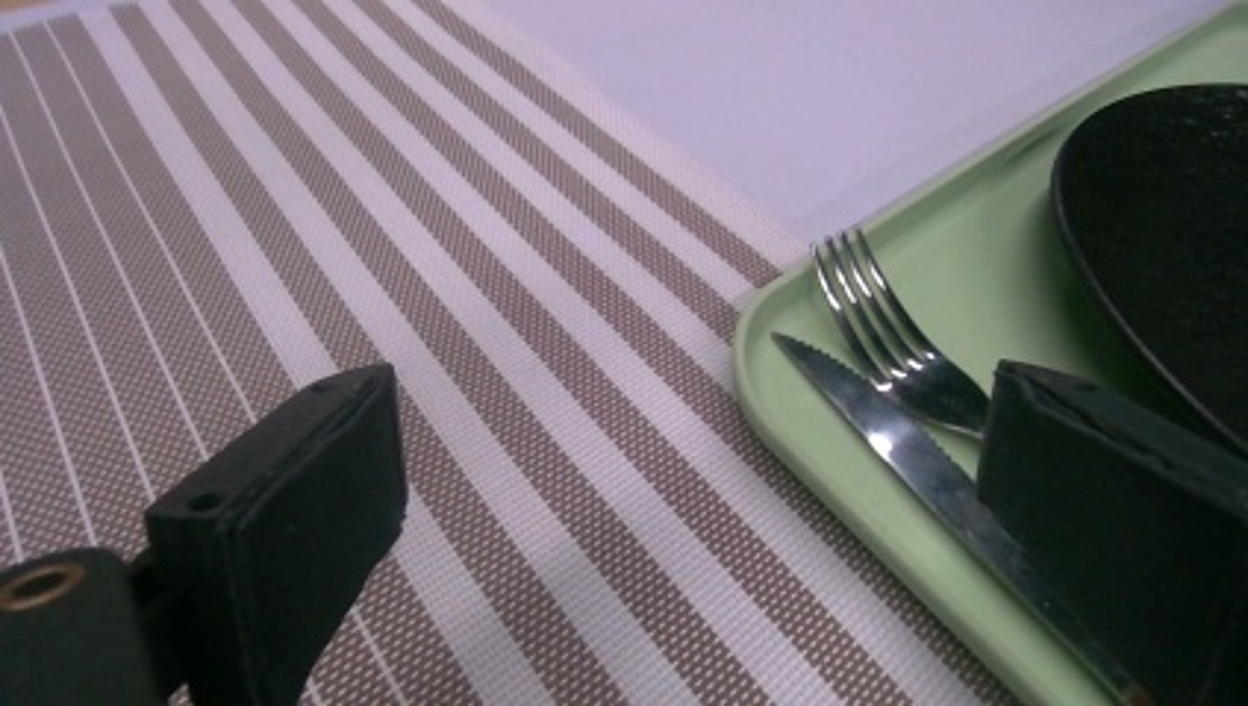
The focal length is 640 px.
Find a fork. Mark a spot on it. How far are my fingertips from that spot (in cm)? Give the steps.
Where the fingertips would meet: at (679, 395), depth ≈ 11.4 cm
Fork: at (916, 375), depth ≈ 17.2 cm
Ahead = object depth - fingertip depth = 17.2 - 11.4 = 5.8 cm
Right of the fingertips ≈ 6.9 cm
Down from the fingertips ≈ -0.2 cm
Straight-line distance = √(ahead² + right² + down²) = √(5.8² + 6.9² + (-0.2)²) = 9.0 cm
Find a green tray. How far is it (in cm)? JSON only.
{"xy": [963, 242], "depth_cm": 20.8}
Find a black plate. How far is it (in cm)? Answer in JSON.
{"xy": [1149, 169], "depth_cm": 21.3}
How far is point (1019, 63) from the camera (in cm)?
29.4
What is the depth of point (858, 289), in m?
0.191
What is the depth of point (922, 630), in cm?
13.7
